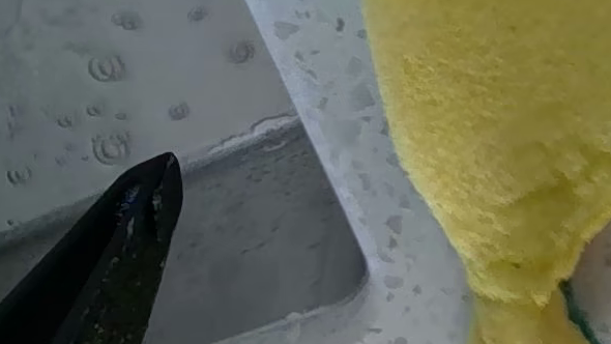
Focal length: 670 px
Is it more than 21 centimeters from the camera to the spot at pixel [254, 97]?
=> Yes.
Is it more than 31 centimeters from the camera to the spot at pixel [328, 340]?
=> No.
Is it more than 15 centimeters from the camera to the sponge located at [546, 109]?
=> No.
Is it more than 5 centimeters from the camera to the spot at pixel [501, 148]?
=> Yes.
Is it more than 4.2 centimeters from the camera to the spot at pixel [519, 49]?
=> Yes.
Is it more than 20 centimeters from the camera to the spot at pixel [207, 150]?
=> Yes.
